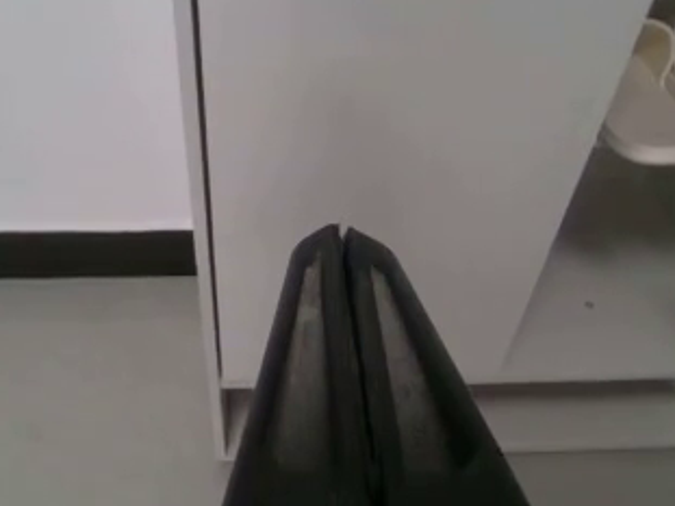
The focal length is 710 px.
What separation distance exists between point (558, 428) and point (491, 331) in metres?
0.200

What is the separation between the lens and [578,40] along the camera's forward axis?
338 mm

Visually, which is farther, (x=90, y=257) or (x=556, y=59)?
(x=90, y=257)

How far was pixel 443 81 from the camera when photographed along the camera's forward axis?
0.343 m

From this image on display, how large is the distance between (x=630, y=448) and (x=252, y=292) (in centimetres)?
40.7

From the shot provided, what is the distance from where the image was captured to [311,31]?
0.316 metres

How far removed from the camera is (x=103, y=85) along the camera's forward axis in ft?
1.815

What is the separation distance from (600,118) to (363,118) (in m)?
0.123

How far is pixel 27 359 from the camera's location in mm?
612

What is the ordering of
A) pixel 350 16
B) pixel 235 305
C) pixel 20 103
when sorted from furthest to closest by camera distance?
pixel 20 103, pixel 235 305, pixel 350 16

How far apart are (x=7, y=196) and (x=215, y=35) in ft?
1.266

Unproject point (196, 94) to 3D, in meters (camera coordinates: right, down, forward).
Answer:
(-0.067, -0.074, 0.328)

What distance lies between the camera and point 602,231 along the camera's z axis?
633 mm

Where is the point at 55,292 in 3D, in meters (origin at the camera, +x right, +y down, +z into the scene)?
(-0.273, 0.038, 0.654)

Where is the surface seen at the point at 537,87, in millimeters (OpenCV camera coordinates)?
(95, -80, 353)

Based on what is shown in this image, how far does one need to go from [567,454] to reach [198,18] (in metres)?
0.508

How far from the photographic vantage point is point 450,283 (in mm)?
446

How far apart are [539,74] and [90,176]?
0.408 m

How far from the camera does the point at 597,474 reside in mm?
624

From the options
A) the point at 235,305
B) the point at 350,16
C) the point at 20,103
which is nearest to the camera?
the point at 350,16

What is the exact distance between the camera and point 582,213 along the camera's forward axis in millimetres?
645

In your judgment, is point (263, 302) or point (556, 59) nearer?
point (556, 59)

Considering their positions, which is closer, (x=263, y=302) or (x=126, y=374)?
(x=263, y=302)
